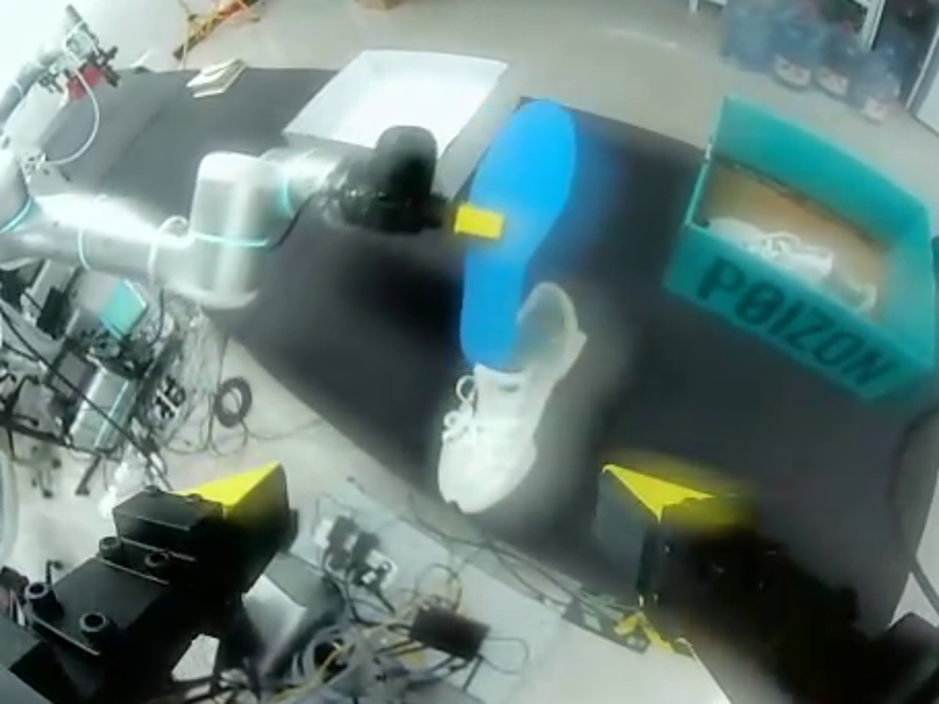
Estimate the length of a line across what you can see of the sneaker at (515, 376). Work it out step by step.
Real size ≈ 28.1 cm
Opposite edges: (459, 508), (554, 286)
Size in pixels = √((554 - 459)² + (508 - 286)²) = 241 px
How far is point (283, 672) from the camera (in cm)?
85.4
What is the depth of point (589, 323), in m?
0.581
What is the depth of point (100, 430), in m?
1.479
